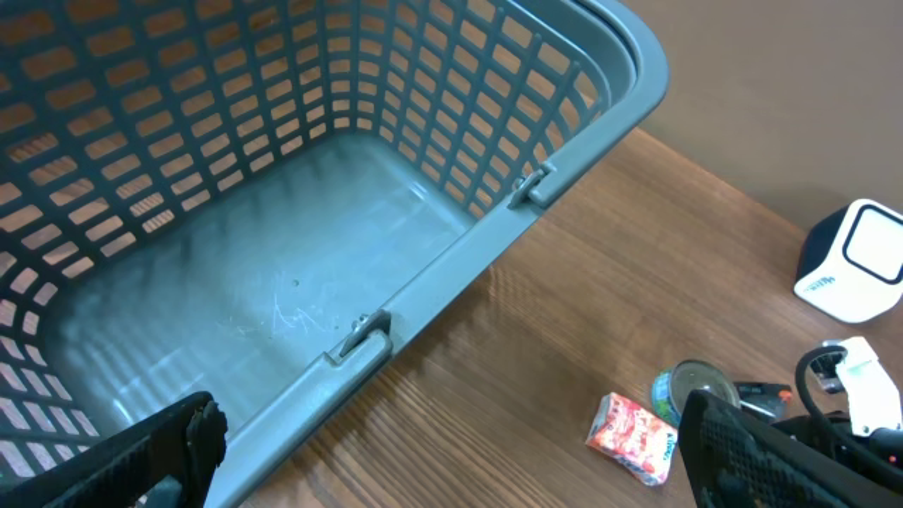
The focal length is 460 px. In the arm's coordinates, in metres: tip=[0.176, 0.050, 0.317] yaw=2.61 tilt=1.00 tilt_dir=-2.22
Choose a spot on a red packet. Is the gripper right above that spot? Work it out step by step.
Red packet: at (631, 436)
Spot straight below the gripper: (373, 495)
Error right in the image ≈ 0.222 m
Error up in the image ≈ 0.048 m
Image right, in the arm's axes = (cos(yaw), sin(yaw)) = (cos(2.61), sin(2.61)) = (-0.862, 0.507)
Image up, in the arm's axes = (-sin(yaw), cos(yaw)) = (-0.507, -0.862)
Move = error right * image right + error up * image up = 0.222 * (-0.862, 0.507) + 0.048 * (-0.507, -0.862) = (-0.216, 0.071) m
New position = tip + move = (0.176, 0.050) + (-0.216, 0.071) = (-0.040, 0.121) m
Length of the move = sqrt((-0.216)^2 + 0.071^2) = 0.227 m
Lined up (within 0.02 m)? 0.227 >= 0.02, so no
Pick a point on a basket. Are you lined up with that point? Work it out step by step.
Basket: at (287, 160)
Spot straight below the gripper: (373, 495)
Error right in the image ≈ -0.119 m
Error up in the image ≈ 0.305 m
Image right, in the arm's axes = (cos(yaw), sin(yaw)) = (cos(2.61), sin(2.61)) = (-0.862, 0.507)
Image up, in the arm's axes = (-sin(yaw), cos(yaw)) = (-0.507, -0.862)
Move = error right * image right + error up * image up = -0.119 * (-0.862, 0.507) + 0.305 * (-0.507, -0.862) = (-0.052, -0.323) m
New position = tip + move = (0.176, 0.050) + (-0.052, -0.323) = (0.124, -0.273) m
Length of the move = sqrt((-0.052)^2 + (-0.323)^2) = 0.327 m
Lined up (within 0.02 m)? 0.327 >= 0.02, so no
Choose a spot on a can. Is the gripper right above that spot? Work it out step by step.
Can: at (694, 374)
Spot straight below the gripper: (373, 495)
Error right in the image ≈ 0.304 m
Error up in the image ≈ 0.109 m
Image right, in the arm's axes = (cos(yaw), sin(yaw)) = (cos(2.61), sin(2.61)) = (-0.862, 0.507)
Image up, in the arm's axes = (-sin(yaw), cos(yaw)) = (-0.507, -0.862)
Move = error right * image right + error up * image up = 0.304 * (-0.862, 0.507) + 0.109 * (-0.507, -0.862) = (-0.317, 0.060) m
New position = tip + move = (0.176, 0.050) + (-0.317, 0.060) = (-0.141, 0.110) m
Length of the move = sqrt((-0.317)^2 + 0.060^2) = 0.323 m
Lined up (within 0.02 m)? 0.323 >= 0.02, so no
